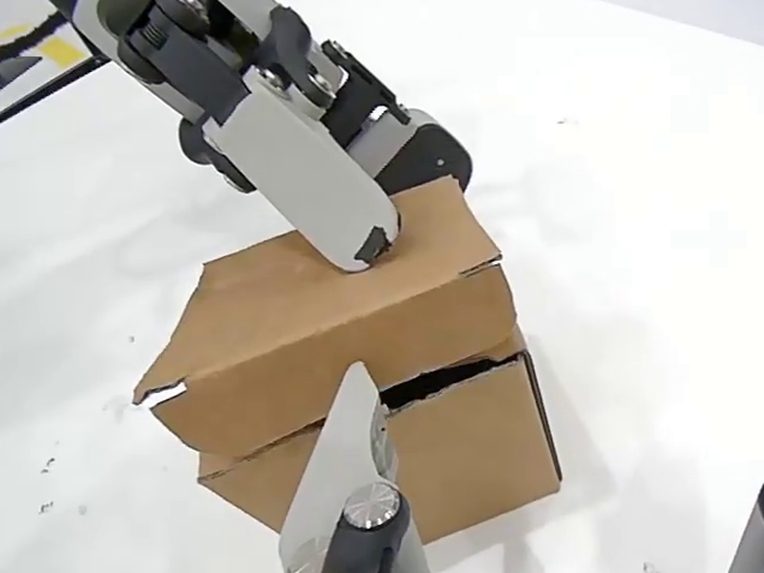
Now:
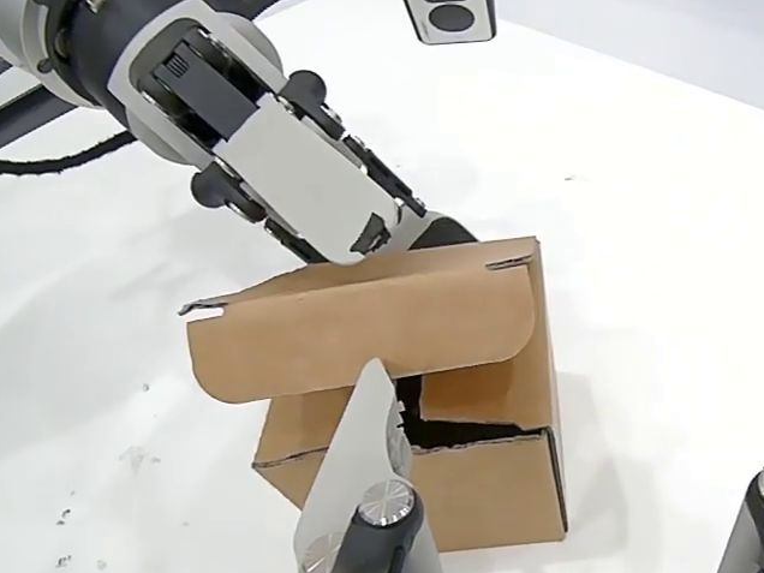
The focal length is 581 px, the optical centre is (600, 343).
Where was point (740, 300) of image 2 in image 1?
[742, 241]
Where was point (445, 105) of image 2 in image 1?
[440, 61]
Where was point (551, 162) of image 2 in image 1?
[547, 112]
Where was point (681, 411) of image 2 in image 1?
[679, 352]
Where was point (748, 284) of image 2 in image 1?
[751, 224]
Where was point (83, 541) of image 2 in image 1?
[74, 492]
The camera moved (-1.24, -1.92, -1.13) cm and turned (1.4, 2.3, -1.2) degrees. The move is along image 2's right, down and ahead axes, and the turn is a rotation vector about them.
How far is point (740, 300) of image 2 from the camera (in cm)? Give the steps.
In image 1: (742, 241)
Lens distortion: small
Corrected for the turn = (742, 241) rotated by (-1.4, -2.3, 1.2) degrees = (719, 259)
Shift in y = 259 - 300 = -41 px
Pixels from centre = 259 - 343 = -84 px
Depth = (focal length × move down - pixels from centre × move ahead) / shift = (581 × (-1.92) - (-84) × (-1.13)) / (-41) = (-1115.52 - 94.92) / (-41) = -1210.44 / (-41) = 29.5 cm
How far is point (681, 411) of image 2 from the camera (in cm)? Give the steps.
In image 1: (679, 352)
Lens distortion: small
Corrected for the turn = (679, 352) rotated by (-1.4, -2.3, 1.2) degrees = (655, 368)
Shift in y = 368 - 411 = -43 px
Pixels from centre = 368 - 343 = 25 px
Depth = (focal length × move down - pixels from centre × move ahead) / shift = (581 × (-1.92) - 25 × (-1.13)) / (-43) = (-1115.52 - (-28.25)) / (-43) = -1087.27 / (-43) = 25.3 cm
